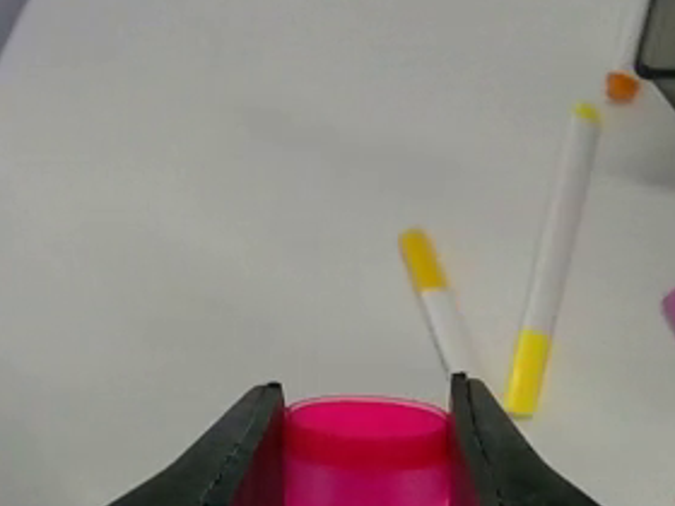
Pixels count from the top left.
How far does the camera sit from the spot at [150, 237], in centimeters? About 49.7 centimeters
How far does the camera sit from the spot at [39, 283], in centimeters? About 53.9 centimeters
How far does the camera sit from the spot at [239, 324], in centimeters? About 44.2 centimeters
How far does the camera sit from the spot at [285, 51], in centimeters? About 48.6 centimeters
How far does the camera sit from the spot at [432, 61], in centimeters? About 42.8 centimeters
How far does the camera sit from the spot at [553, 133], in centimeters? About 37.8 centimeters
